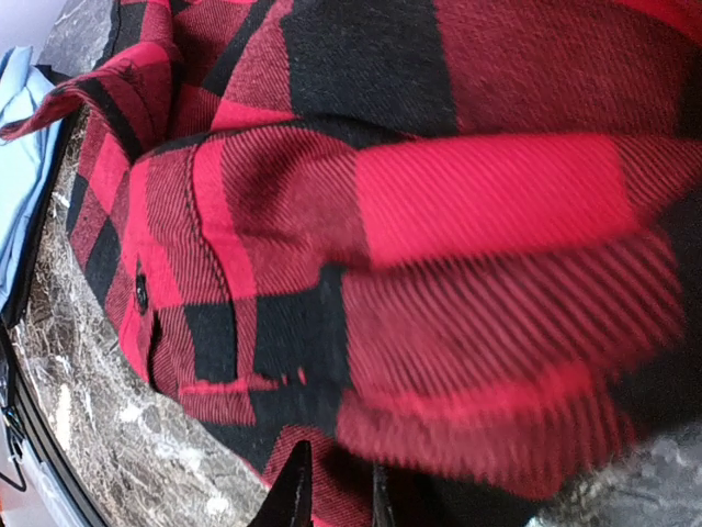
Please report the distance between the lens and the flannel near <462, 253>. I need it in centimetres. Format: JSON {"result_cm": 5.3}
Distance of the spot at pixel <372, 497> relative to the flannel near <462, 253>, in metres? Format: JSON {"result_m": 0.069}
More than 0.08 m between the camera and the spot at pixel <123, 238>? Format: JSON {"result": true}
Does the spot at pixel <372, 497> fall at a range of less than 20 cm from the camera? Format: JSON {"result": true}
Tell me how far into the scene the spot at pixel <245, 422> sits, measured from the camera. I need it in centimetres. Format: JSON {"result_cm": 8.7}
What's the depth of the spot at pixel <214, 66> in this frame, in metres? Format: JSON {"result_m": 0.120}
